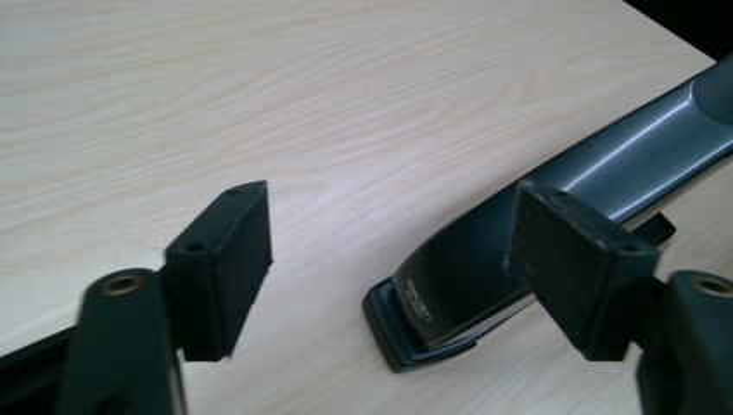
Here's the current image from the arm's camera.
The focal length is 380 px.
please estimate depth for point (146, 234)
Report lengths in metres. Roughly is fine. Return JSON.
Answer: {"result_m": 0.22}
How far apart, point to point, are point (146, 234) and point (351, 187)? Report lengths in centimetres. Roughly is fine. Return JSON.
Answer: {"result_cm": 13}
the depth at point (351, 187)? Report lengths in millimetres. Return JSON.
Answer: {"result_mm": 261}
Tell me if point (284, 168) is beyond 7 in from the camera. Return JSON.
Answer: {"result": true}
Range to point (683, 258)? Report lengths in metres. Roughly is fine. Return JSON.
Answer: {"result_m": 0.27}
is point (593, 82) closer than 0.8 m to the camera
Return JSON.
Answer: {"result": true}
